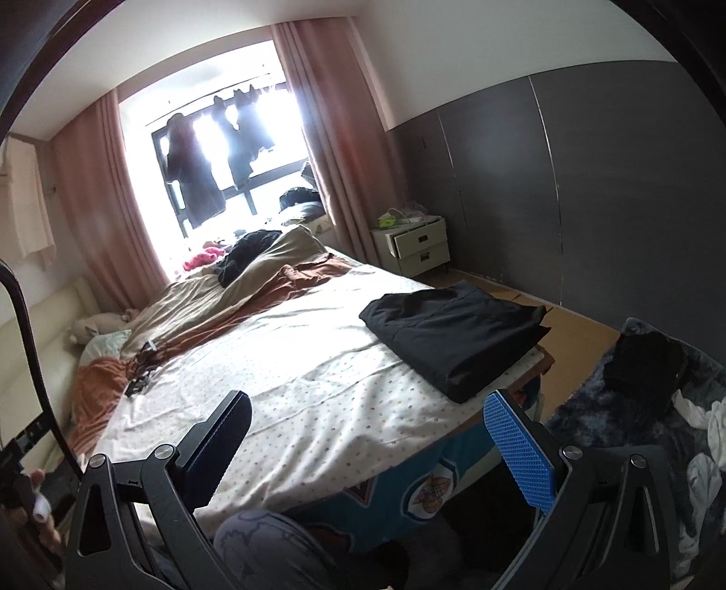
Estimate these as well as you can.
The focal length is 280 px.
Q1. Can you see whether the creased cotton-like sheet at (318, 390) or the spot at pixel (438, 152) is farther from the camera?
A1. spot at pixel (438, 152)

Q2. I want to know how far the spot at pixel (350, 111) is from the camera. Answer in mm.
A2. 1660

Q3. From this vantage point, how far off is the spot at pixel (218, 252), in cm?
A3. 192.0

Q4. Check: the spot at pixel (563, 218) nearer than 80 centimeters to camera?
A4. no

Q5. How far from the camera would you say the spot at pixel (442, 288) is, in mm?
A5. 708

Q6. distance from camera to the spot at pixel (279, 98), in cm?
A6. 218.4

